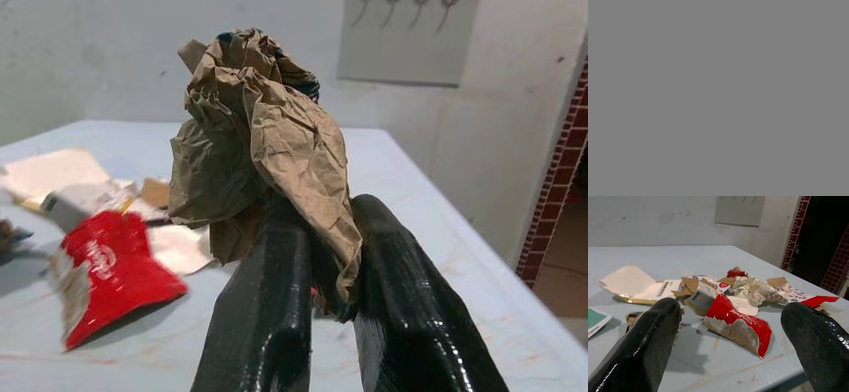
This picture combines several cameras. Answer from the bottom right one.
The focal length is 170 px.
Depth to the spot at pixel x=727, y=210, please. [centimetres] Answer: It's roughly 89.7 cm from the lens.
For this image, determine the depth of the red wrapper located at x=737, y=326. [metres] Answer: The red wrapper located at x=737, y=326 sits about 0.271 m away.
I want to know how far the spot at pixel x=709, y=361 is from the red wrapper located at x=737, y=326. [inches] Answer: Around 2.8 in, point to point.
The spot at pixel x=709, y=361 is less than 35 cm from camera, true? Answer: yes
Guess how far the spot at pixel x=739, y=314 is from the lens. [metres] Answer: It's about 0.280 m away.
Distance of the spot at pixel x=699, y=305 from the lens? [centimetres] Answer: Estimated at 29.0 cm.
